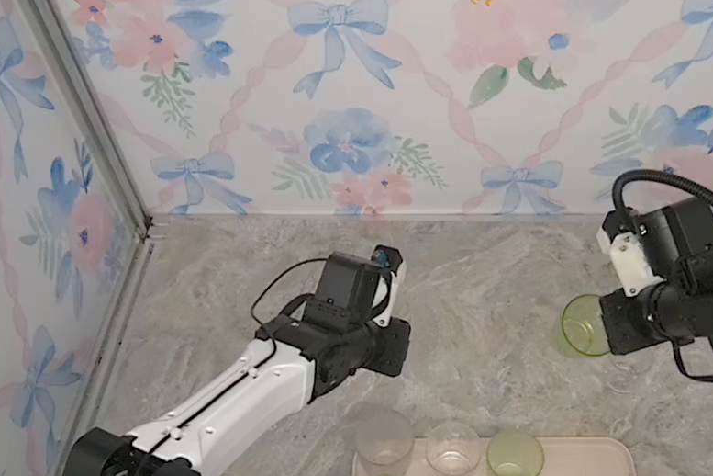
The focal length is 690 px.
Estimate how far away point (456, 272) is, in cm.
117.6
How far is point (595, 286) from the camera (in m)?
1.159
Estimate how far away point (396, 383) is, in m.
1.029
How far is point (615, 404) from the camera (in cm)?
101.2
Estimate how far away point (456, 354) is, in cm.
106.7
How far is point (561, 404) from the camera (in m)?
1.010
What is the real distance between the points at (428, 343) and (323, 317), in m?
0.392
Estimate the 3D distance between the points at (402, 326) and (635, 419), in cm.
40.6
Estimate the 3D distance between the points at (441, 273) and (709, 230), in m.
0.613
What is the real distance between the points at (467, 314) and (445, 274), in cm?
9.5
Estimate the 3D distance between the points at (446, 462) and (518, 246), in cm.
43.9
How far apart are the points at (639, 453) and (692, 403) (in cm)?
12.4
